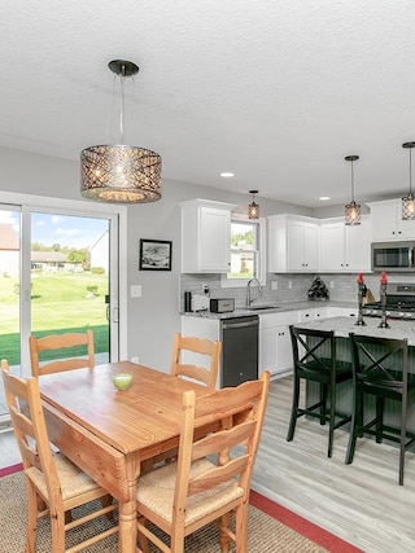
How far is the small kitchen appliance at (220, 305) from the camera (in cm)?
483.2
